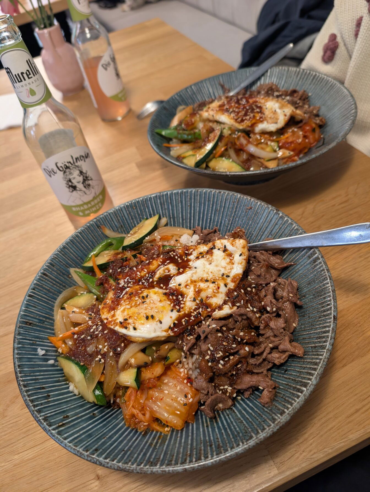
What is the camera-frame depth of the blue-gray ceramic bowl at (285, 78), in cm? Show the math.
Edges: (159, 156), (350, 92)
Physical size across the line of sight ≈ 26.9 cm
Size in pixels = √((350 - 159)² + (156 - 92)²) = 201 px
Focal length ≈ 340 px
Distance = focal length · physical size / size in pixels = 340 · 26.9 / 201 = 45.5 cm
